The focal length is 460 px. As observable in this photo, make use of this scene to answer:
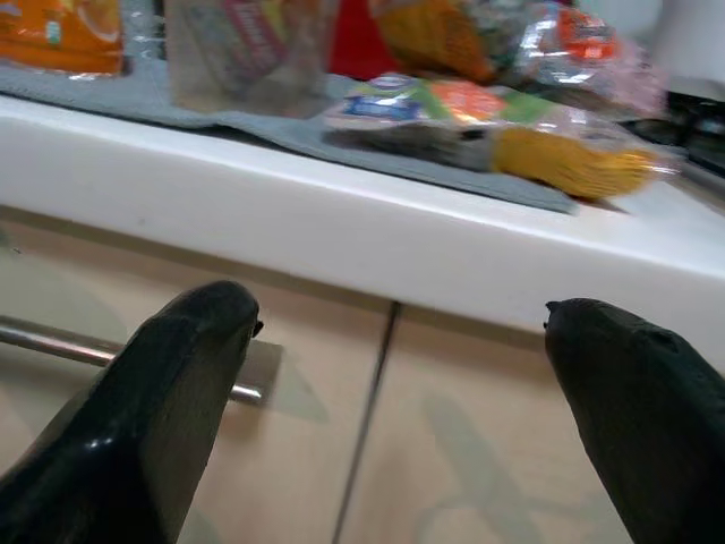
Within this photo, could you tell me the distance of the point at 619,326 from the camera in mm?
79

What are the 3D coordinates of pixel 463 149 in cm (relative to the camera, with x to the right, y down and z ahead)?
(4.0, -4.7, 18.1)

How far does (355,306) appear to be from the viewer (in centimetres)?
19.0

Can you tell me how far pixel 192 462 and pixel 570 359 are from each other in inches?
2.91

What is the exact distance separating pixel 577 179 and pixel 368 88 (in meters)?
0.09

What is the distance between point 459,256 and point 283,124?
9.3cm

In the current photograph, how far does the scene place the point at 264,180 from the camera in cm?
16.0

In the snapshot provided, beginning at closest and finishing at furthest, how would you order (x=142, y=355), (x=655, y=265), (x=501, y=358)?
(x=142, y=355), (x=655, y=265), (x=501, y=358)

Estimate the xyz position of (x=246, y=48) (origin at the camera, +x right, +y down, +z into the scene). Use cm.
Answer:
(-5.0, -9.4, 19.3)

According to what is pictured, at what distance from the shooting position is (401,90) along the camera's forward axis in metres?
0.19

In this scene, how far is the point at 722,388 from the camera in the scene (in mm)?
64

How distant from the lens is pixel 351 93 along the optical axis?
0.19 meters

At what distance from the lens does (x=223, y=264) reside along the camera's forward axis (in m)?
0.19

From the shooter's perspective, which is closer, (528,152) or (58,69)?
(528,152)

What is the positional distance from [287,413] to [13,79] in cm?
18.8

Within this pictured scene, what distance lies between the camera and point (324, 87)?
0.21m

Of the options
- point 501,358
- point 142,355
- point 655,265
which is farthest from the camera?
point 501,358

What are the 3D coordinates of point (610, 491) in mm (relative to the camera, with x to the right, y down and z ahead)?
(44, 40, 82)

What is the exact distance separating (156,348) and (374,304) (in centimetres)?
12.5

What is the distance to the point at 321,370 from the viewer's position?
0.21 m

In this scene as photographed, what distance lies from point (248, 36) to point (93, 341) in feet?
0.50

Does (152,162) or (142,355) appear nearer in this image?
(142,355)

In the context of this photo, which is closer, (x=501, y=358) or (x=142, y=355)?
(x=142, y=355)
